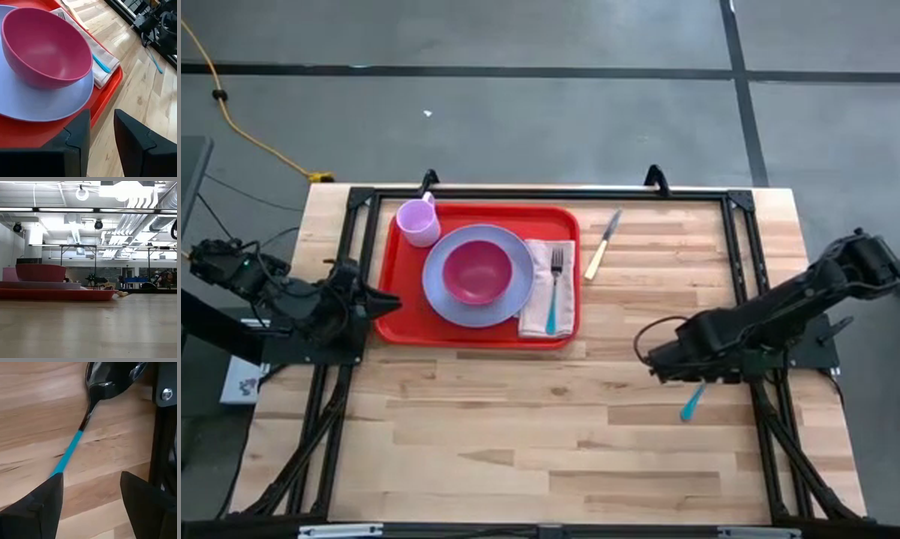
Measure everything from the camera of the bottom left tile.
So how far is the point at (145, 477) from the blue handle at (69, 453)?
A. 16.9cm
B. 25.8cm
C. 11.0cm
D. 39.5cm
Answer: C. 11.0cm
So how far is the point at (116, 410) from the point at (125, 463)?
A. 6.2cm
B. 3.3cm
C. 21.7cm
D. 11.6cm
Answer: A. 6.2cm
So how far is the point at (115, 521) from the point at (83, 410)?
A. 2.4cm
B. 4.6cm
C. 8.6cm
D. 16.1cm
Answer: D. 16.1cm
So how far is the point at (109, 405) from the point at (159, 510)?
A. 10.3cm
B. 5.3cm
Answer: A. 10.3cm
